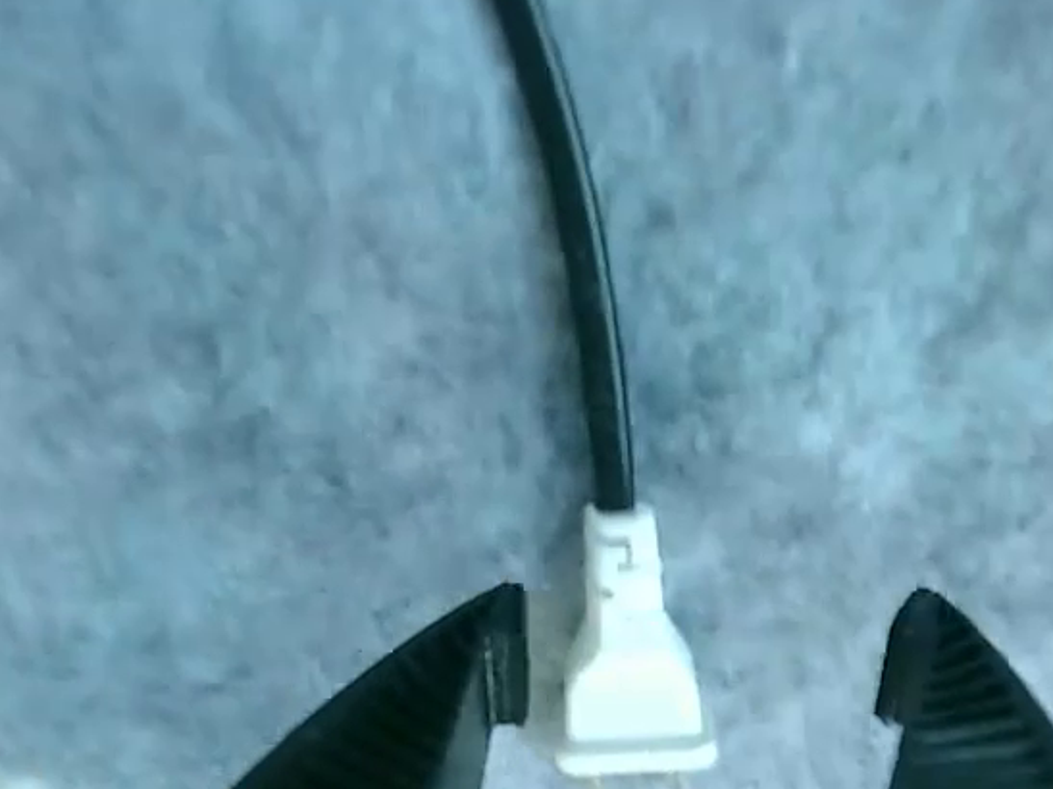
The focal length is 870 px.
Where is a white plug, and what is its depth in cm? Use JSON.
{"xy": [636, 711], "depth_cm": 12.2}
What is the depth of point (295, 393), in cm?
11.3
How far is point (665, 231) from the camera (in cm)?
10.7
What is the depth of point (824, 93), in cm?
10.2
